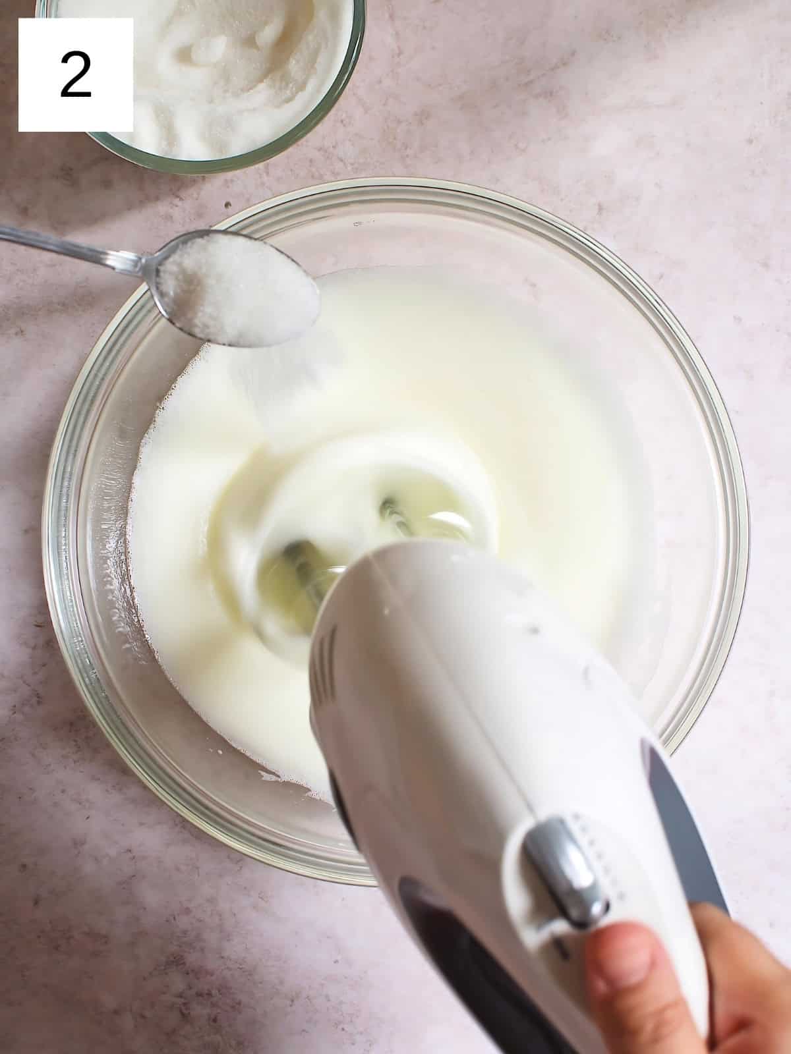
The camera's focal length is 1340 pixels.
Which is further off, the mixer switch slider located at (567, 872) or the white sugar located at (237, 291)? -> white sugar
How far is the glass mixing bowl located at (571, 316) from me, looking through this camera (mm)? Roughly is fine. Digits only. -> 485
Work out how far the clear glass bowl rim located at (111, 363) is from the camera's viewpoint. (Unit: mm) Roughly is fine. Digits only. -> 467
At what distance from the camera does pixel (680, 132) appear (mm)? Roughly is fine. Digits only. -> 506
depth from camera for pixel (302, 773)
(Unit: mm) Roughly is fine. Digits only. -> 484
